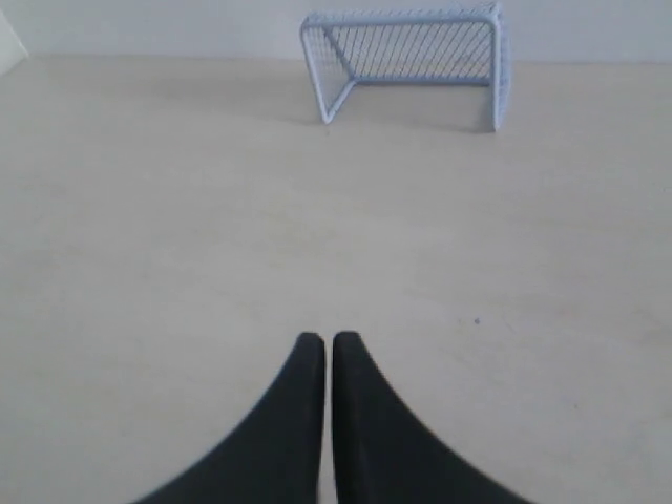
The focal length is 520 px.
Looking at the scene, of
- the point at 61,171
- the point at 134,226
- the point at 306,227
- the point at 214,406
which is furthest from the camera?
the point at 61,171

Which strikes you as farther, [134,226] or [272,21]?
[272,21]

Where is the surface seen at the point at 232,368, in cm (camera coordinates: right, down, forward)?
(-8.2, 11.0, 41.9)

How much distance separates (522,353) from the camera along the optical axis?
1.225 ft

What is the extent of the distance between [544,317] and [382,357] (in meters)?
0.124

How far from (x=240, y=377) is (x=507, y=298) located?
0.219 metres

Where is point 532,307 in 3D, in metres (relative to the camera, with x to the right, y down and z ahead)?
(0.151, 0.058, 0.397)

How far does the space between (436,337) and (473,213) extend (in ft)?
0.444

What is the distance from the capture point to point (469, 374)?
1.217 ft

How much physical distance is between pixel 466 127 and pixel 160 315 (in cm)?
36.9

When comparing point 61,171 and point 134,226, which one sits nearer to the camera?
point 134,226

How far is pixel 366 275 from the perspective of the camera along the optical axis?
1.491 ft

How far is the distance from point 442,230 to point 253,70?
44.3 cm

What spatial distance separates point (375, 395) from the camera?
0.088 metres

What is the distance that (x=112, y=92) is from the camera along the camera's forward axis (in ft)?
2.715

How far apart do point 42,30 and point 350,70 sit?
0.618 metres

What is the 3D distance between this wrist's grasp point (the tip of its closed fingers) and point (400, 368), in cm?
28.0

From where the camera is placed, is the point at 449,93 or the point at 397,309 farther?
the point at 449,93

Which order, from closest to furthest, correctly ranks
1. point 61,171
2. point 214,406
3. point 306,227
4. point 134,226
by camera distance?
point 214,406, point 306,227, point 134,226, point 61,171

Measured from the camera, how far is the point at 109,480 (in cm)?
37.7

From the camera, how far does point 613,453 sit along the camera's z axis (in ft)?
1.036

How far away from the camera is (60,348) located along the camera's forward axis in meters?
0.474

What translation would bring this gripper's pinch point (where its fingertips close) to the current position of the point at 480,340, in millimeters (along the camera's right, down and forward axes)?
(109, 50, 267)

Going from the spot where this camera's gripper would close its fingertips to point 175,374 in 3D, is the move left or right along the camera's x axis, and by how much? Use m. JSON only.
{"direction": "left", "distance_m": 0.130}

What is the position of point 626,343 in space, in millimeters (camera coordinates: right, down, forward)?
(202, 78, 361)

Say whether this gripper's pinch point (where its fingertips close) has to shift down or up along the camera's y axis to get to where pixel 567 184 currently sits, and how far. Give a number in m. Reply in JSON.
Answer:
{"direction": "up", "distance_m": 0.075}

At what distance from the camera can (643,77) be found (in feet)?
1.827
